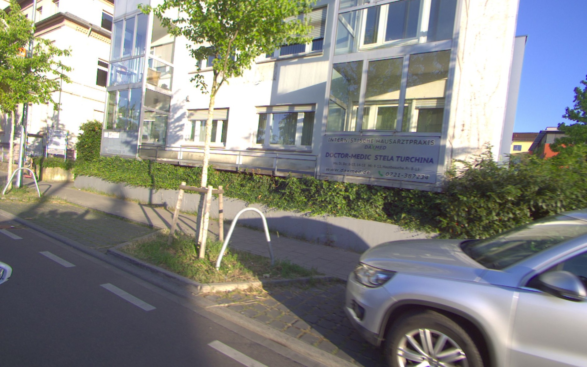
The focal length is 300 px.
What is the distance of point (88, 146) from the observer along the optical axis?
16.9 metres

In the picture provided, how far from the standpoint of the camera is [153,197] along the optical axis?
420 inches

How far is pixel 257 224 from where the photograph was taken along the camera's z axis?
819cm

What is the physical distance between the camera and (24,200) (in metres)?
9.11

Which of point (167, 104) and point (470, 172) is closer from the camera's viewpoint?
point (470, 172)

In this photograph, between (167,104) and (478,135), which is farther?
(167,104)

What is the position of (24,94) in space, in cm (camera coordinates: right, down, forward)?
(-913, -315, 1019)

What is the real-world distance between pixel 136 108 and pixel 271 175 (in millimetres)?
10104

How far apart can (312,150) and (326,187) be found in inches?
92.7

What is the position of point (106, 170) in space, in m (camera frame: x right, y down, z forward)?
(-7.90, -0.84, 12.64)

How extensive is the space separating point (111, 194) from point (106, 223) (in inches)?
211

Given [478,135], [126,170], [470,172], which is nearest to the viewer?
[470,172]

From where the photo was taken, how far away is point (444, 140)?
636 cm

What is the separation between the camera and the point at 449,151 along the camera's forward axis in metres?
7.49

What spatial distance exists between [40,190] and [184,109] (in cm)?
624

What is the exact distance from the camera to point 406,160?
6677 millimetres

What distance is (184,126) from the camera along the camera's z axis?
12989 millimetres

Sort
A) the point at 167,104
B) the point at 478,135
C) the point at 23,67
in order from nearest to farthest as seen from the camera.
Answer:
the point at 478,135, the point at 23,67, the point at 167,104

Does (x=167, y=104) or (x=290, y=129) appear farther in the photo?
(x=167, y=104)

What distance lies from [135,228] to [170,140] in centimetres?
700

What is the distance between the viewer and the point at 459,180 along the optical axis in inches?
243

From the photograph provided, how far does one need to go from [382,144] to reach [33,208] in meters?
9.57

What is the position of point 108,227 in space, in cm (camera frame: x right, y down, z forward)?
(-440, 80, 710)
